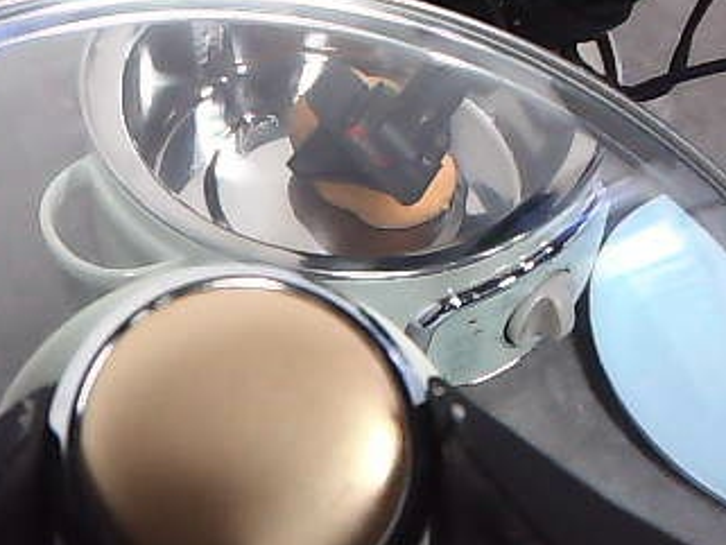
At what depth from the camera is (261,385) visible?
0.112 metres

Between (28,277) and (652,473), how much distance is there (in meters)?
0.324

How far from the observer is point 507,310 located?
43.1 cm

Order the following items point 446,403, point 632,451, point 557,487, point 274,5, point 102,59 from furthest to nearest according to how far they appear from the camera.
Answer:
1. point 632,451
2. point 102,59
3. point 274,5
4. point 446,403
5. point 557,487

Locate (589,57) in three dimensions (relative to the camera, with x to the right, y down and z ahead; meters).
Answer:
(0.097, -0.093, 0.454)

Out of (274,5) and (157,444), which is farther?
(274,5)

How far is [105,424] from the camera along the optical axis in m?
0.108

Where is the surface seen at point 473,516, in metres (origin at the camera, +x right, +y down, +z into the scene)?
(0.011, 0.024, 0.107)

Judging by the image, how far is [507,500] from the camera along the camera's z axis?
10.0 cm

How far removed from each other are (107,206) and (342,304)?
0.290 m

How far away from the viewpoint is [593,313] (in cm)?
52.7

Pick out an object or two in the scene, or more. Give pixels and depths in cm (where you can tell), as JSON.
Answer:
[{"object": "potato", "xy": [387, 211]}, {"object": "open steamer", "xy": [519, 308], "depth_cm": 43.4}]

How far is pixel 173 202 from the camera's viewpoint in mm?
366

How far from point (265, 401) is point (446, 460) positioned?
20mm

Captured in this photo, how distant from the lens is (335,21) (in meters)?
0.192

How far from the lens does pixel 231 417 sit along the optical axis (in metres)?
0.110
